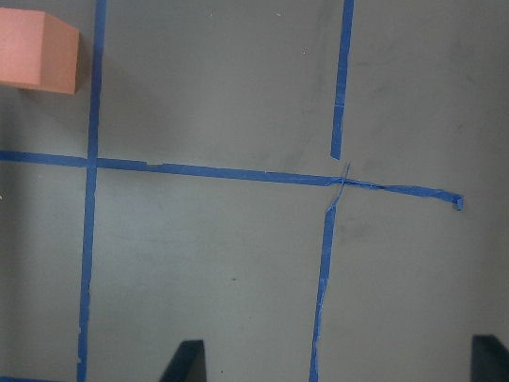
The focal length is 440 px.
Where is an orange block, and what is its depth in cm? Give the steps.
Location: (39, 43)
Opposite edges: (35, 88), (40, 11)
Span in pixels = √((40 - 35)² + (88 - 11)²) = 77 px
Actual span ≈ 6.5 cm
Depth = focal length · actual span / span in pixels = 440 · 6.5 / 77 = 37.1 cm
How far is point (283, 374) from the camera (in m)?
0.469
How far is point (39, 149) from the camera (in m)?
0.440
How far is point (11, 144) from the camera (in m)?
0.439
